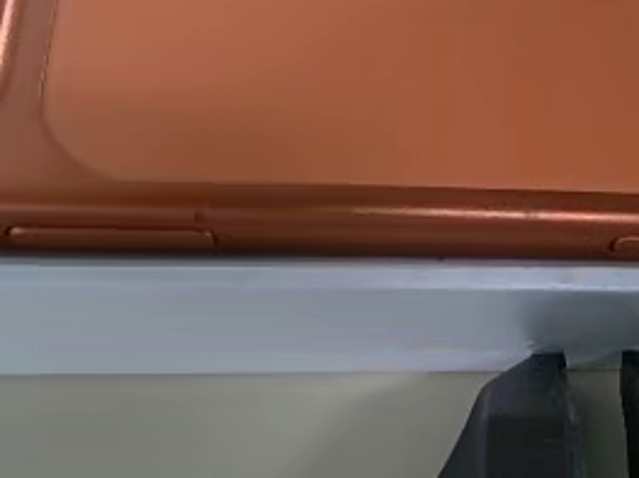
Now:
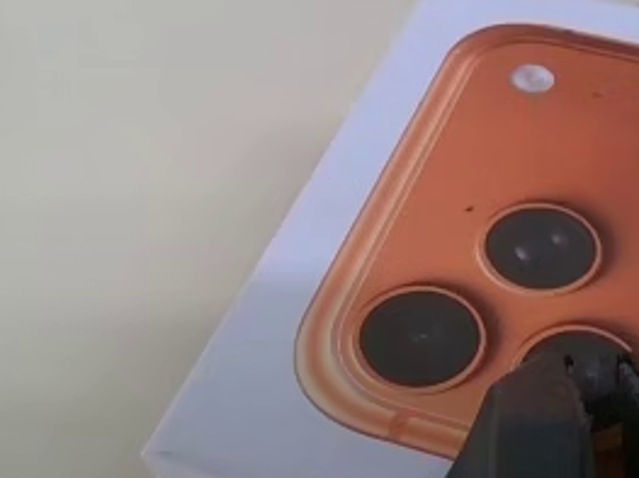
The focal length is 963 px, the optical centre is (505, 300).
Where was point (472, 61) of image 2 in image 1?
out of view
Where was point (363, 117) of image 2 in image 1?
out of view
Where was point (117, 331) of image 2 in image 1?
out of view
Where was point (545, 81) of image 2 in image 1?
out of view
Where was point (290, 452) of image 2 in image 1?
out of view
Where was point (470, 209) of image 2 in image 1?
out of view
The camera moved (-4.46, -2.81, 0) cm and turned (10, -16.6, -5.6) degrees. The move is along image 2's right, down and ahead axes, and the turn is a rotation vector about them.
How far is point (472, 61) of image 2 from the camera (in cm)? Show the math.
Match in image 1: out of view, so can't triangulate
Depth by eye ≈ 13.9 cm
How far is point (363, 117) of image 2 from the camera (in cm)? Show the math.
Match in image 1: out of view, so can't triangulate
Depth by eye ≈ 13.2 cm
